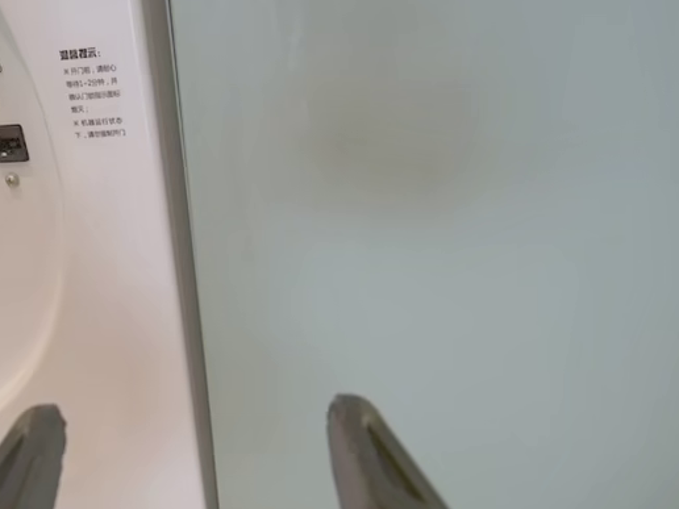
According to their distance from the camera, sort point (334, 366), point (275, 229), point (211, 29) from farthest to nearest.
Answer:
1. point (334, 366)
2. point (275, 229)
3. point (211, 29)

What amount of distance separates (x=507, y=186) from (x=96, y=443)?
0.327 meters

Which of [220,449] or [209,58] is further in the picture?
[220,449]

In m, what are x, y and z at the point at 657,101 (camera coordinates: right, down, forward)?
(0.149, -0.072, 0.358)

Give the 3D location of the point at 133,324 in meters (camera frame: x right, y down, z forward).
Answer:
(-0.132, 0.044, 0.402)

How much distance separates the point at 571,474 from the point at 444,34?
0.309m

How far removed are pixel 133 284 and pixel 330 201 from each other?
131 millimetres

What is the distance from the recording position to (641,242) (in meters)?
0.393

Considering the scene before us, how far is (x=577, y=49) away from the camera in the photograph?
0.344 metres

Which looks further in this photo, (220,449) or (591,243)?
(220,449)

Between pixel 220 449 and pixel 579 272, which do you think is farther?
pixel 220 449

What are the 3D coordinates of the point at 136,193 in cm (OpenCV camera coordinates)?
(-11.5, -3.5, 36.1)

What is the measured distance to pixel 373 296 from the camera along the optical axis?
1.311 ft

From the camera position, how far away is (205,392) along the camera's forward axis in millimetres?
448

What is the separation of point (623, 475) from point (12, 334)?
17.16 inches

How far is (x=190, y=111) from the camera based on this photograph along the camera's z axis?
344 millimetres

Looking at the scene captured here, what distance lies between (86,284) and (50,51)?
0.457ft

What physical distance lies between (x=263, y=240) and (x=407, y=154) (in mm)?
90

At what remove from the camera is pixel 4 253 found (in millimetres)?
395

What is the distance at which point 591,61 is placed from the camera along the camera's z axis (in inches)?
13.65

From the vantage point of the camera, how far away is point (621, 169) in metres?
0.373

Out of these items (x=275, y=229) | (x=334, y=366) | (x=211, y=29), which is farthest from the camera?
(x=334, y=366)

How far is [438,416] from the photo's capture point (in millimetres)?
444
